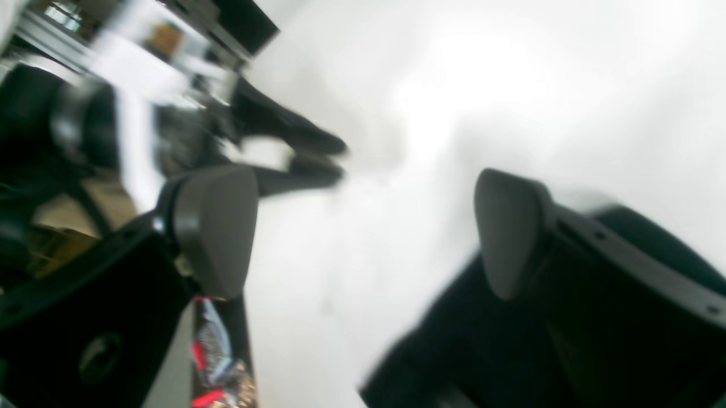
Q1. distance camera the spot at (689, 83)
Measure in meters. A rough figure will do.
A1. Roughly 0.20 m from the viewpoint.

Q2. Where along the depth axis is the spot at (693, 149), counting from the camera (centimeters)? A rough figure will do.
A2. It's about 18 cm away.

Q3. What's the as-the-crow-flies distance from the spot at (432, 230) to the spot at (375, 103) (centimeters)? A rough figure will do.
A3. Straight line: 17 cm.

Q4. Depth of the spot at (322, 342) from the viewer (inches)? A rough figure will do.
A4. The camera is 10 in from the spot at (322, 342).

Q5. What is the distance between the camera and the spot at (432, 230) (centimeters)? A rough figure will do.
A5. It's roughly 25 cm from the lens.

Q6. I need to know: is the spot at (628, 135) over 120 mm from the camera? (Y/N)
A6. Y.

